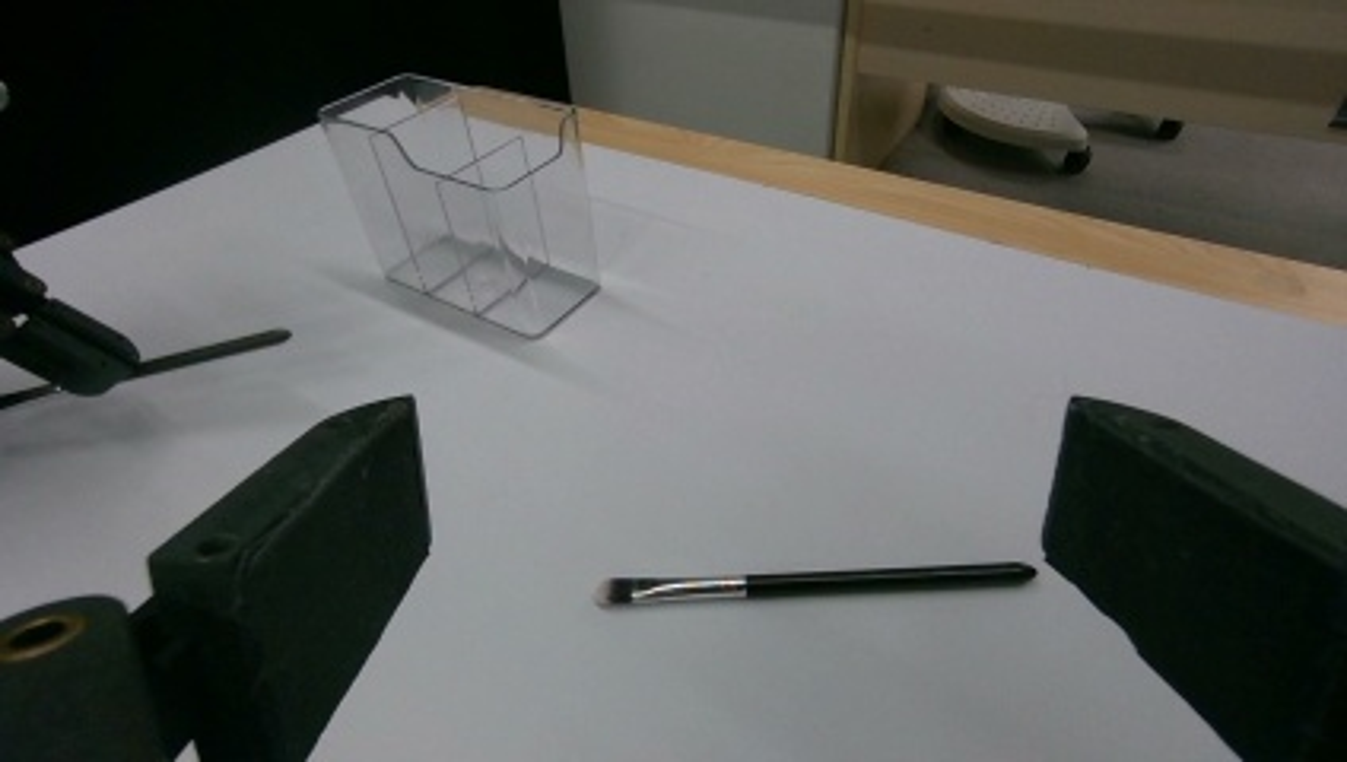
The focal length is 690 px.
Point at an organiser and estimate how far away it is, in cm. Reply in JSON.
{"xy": [474, 227], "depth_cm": 32.4}
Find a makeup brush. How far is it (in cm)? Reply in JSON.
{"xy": [624, 592], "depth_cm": 24.5}
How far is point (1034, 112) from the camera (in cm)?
170.4
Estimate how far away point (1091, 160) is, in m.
1.732
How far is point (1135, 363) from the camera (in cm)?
32.0
